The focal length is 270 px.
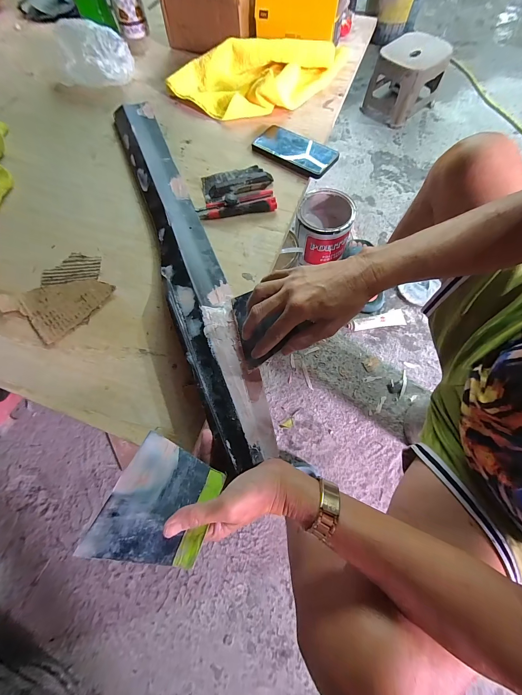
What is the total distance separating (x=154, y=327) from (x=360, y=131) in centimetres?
133.0

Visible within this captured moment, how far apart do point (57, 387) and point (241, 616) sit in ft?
2.114

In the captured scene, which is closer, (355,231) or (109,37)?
(109,37)

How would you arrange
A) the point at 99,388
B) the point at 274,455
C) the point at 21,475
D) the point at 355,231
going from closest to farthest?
the point at 274,455 < the point at 99,388 < the point at 21,475 < the point at 355,231

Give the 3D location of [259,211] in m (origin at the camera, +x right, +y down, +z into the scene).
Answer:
(-0.003, -0.244, 0.475)

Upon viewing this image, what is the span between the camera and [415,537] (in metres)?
0.249

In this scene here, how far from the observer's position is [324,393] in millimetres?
767

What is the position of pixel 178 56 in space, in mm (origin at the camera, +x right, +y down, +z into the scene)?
(-215, -761, 693)

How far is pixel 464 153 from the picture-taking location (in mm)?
398

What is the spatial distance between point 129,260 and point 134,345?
161 mm

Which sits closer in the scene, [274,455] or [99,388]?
[274,455]

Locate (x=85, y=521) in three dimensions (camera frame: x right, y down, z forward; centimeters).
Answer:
(-45.7, 45.3, 69.1)

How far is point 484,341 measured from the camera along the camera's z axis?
42.1cm

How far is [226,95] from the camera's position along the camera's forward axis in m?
0.577

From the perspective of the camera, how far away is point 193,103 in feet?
1.907

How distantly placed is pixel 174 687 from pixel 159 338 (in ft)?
2.497

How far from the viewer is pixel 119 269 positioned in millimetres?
442

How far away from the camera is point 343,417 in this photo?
739mm

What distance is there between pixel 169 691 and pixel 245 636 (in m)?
0.185

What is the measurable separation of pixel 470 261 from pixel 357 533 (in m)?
0.305

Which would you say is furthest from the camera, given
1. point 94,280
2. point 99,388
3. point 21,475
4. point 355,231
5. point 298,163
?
point 355,231

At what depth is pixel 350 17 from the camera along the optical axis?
0.685 meters

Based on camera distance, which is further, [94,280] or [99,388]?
[94,280]
